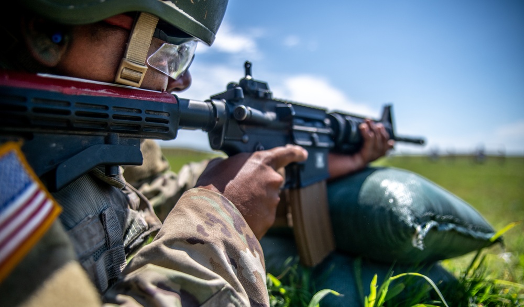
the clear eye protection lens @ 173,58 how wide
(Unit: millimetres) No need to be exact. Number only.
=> 63
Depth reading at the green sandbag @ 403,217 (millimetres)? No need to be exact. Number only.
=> 762
